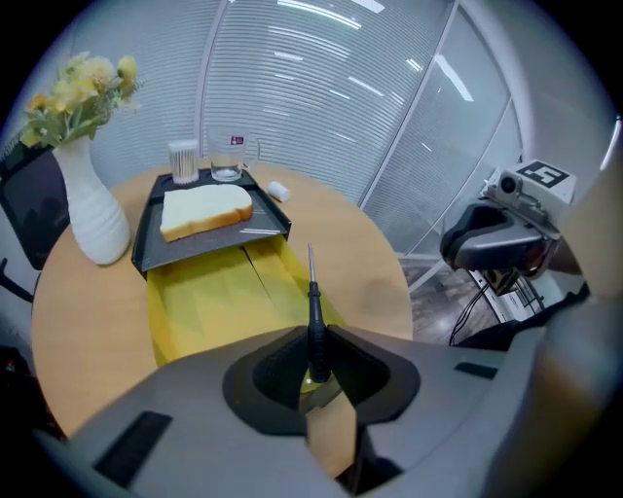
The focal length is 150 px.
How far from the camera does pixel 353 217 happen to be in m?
0.477

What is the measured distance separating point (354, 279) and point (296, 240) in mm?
144

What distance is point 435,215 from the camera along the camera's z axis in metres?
1.272

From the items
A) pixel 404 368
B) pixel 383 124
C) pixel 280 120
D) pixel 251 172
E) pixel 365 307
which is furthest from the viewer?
pixel 383 124

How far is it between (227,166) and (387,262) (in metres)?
0.425

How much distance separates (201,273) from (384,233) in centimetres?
146.0

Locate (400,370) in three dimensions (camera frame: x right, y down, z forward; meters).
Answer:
(0.034, 0.047, 0.044)

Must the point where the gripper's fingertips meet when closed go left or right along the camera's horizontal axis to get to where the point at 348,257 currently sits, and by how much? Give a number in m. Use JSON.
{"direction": "right", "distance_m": 0.068}

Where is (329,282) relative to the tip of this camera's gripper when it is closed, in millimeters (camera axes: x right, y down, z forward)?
(20, 3, 147)

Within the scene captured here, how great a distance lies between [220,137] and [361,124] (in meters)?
0.792

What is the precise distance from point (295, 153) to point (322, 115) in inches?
9.67

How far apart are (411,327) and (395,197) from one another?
110.1 centimetres

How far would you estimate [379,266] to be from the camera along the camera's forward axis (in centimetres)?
33.6

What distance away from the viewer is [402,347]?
0.199 feet

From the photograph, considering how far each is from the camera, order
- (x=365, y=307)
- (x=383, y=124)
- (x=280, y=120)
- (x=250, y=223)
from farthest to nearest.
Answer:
1. (x=383, y=124)
2. (x=280, y=120)
3. (x=365, y=307)
4. (x=250, y=223)

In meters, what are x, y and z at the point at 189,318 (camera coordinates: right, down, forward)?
(-0.153, 0.084, 0.139)

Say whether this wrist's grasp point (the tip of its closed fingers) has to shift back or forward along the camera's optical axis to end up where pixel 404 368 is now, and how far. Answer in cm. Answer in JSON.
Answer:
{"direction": "back", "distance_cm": 6.6}

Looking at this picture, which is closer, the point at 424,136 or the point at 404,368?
the point at 404,368

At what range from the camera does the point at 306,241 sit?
0.315m

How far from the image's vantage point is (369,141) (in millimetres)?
714

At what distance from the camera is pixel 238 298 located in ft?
0.594

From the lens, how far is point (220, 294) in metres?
0.176

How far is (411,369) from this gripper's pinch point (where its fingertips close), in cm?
7.5

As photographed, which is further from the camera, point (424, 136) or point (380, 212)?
point (380, 212)

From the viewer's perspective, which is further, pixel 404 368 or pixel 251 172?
pixel 251 172

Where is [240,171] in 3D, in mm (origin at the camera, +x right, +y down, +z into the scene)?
(-155, -169, 271)

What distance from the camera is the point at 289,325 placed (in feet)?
0.589
